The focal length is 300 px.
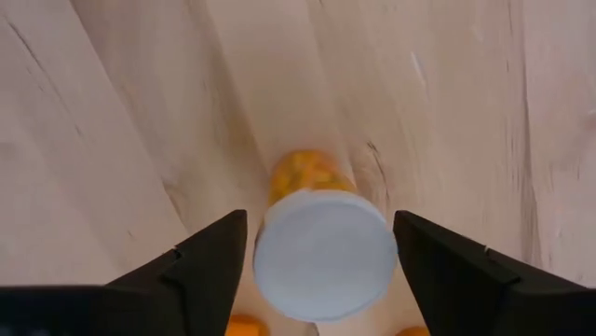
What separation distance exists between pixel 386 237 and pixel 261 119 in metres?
0.08

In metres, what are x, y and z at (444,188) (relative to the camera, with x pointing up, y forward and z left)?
(-0.010, 0.163, -0.081)

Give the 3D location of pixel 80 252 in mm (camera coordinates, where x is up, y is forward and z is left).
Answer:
(-44, 161, 115)

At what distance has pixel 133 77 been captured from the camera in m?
0.14

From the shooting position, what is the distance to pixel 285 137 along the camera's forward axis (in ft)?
0.49

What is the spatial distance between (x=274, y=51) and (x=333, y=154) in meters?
0.06

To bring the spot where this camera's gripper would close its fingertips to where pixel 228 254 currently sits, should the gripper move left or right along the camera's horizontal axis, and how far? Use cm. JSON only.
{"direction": "left", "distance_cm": 2.9}

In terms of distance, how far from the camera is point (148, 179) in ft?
0.50

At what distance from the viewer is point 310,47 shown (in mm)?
137

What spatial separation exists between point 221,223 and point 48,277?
14.0 cm

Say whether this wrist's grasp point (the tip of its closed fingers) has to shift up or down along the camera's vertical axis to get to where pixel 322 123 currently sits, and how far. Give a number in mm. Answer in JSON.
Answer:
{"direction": "up", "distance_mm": 41}

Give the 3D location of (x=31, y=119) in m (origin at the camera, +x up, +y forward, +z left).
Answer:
(0.023, 0.139, 0.122)

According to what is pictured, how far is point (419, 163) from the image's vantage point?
158 millimetres

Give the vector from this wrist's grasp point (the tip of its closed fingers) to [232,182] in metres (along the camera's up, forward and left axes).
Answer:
(0.012, 0.046, 0.042)

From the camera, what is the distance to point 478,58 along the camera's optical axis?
0.469ft

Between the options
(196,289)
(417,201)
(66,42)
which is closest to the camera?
(196,289)

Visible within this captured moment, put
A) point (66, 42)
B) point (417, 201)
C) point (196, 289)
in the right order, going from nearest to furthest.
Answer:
1. point (196, 289)
2. point (66, 42)
3. point (417, 201)

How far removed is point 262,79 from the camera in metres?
0.14

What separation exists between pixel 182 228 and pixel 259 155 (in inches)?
2.26

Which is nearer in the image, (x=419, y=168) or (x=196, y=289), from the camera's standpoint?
(x=196, y=289)

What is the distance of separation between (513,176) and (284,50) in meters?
0.14

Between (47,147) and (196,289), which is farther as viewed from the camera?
(47,147)

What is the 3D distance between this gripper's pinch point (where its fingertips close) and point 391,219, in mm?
73

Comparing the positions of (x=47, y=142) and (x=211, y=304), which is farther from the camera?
(x=47, y=142)

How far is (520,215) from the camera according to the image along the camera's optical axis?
171 millimetres

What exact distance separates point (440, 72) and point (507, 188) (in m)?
0.08

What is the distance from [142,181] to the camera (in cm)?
15.2
